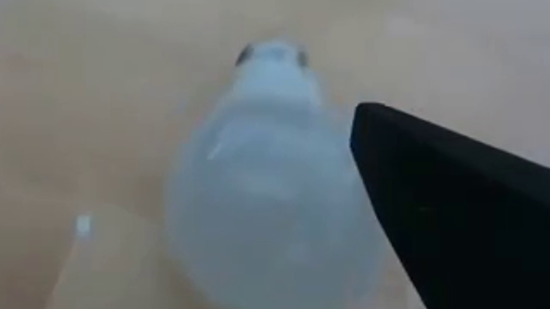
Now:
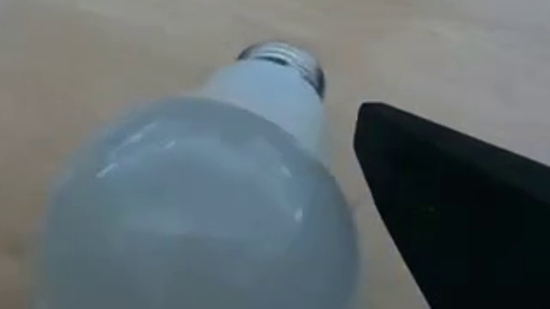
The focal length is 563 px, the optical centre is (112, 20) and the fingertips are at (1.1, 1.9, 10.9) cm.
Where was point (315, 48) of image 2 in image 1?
[295, 39]
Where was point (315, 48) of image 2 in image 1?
[295, 39]
